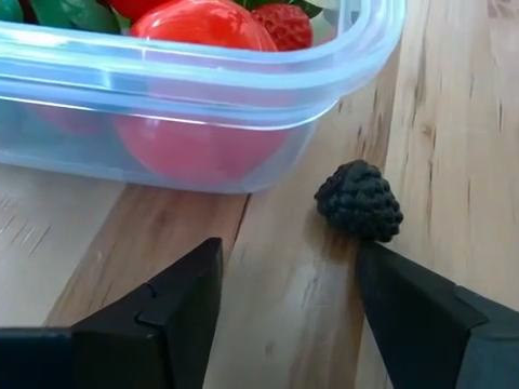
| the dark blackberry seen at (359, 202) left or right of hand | right |
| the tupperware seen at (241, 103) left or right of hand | left |
